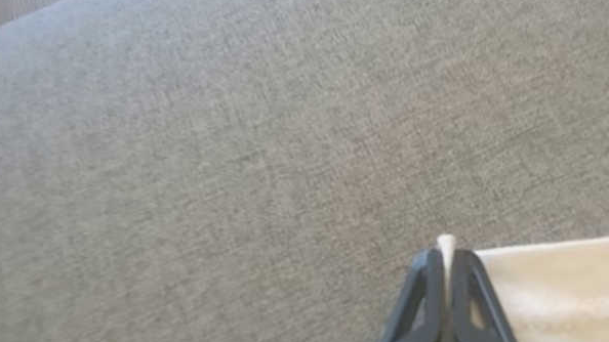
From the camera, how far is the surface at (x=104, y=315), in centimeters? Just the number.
10.8

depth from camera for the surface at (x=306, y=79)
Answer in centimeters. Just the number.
11.9

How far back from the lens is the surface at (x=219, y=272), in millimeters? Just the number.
104

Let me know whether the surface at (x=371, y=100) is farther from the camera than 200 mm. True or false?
false

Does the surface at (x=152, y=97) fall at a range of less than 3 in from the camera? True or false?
false

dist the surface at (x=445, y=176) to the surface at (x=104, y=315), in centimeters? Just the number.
7.2

